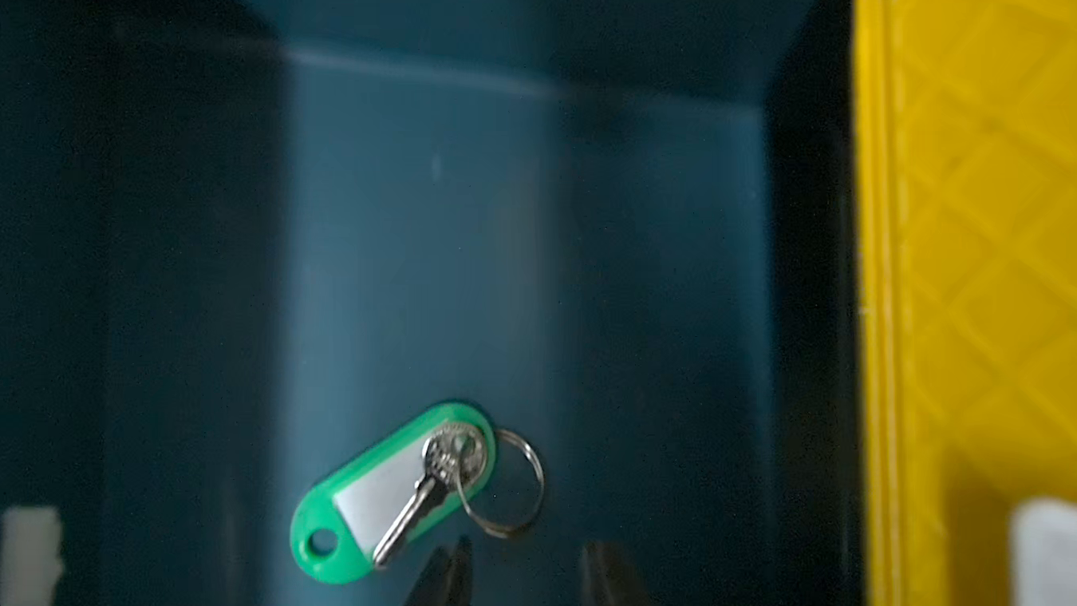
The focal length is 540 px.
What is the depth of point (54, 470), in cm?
8.8
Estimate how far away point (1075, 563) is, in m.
0.052
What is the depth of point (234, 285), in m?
0.114
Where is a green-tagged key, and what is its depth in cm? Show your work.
Pixel: (388, 495)
Edge pixels: (364, 452), (422, 533)
Size in pixels = √((422 − 364)² + (533 − 452)²) = 100 px
Real size ≈ 2.2 cm
Distance = focal length × real size ÷ size in pixels = 540 × 2.2 ÷ 100 = 11.9 cm
